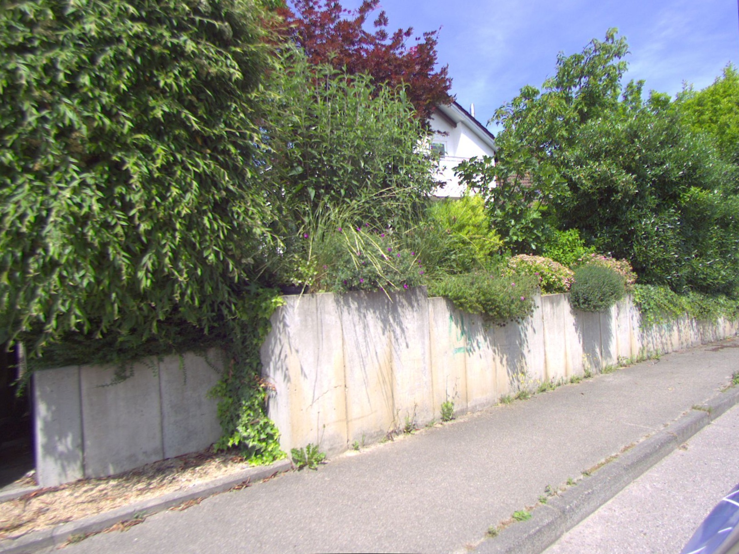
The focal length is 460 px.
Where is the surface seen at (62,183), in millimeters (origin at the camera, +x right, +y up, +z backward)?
(-1587, 465, -2357)

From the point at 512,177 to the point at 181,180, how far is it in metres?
6.09

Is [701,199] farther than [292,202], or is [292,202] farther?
[701,199]

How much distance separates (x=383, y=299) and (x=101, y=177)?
220cm

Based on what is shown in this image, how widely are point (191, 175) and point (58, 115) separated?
715 millimetres

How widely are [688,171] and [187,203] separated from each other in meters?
8.38

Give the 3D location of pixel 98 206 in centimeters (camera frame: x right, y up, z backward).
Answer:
(-149, 37, -251)

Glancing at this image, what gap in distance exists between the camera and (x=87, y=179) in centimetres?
243

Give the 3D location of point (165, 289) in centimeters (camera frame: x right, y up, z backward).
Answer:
(-133, -8, -297)

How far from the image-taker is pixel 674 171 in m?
7.59

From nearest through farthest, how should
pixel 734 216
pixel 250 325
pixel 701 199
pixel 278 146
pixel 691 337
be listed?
pixel 278 146 → pixel 250 325 → pixel 701 199 → pixel 691 337 → pixel 734 216

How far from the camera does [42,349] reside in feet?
10.1

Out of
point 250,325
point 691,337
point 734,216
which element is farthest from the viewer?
point 734,216

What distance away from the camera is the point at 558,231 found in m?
7.80

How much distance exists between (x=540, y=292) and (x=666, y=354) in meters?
3.30

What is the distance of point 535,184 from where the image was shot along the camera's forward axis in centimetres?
740

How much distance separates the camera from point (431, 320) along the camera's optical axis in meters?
4.22

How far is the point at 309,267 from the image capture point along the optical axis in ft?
12.3

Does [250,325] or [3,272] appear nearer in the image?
[3,272]

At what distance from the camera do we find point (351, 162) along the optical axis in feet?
14.5

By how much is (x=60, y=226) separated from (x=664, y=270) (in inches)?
342

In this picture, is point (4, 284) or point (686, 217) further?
point (686, 217)

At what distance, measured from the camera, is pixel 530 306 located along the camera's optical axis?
4752 millimetres
